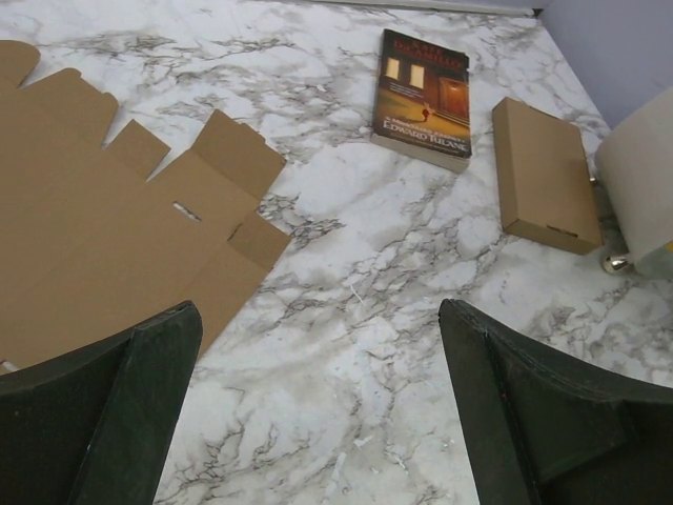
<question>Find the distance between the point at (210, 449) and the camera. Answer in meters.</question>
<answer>Estimated at 0.314 m.</answer>
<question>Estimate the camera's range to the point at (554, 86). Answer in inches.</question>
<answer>27.1 in, roughly.</answer>
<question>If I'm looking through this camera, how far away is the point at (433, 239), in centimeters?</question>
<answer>I'd estimate 46.9 cm.</answer>
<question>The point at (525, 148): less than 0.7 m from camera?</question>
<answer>Yep.</answer>
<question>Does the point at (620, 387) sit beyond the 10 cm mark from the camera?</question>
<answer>Nope.</answer>
